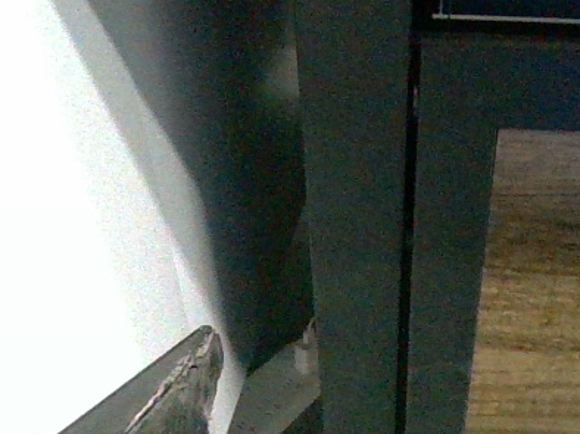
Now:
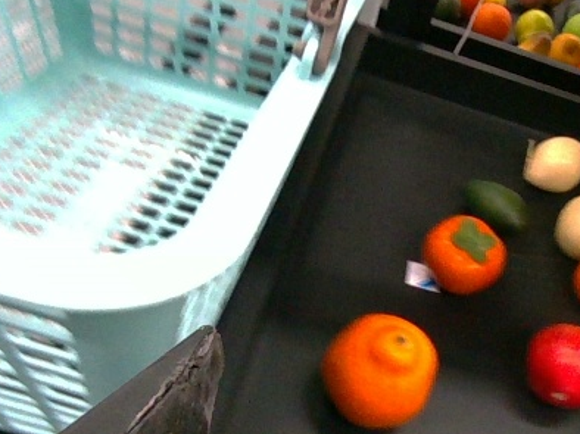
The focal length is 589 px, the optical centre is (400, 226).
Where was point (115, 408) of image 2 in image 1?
on the gripper
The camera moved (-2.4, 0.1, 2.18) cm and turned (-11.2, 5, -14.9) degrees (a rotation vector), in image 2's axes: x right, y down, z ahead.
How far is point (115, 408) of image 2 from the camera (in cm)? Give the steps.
Match in image 1: it moves with the camera, so can't triangulate
Estimated depth ≈ 7.6 cm
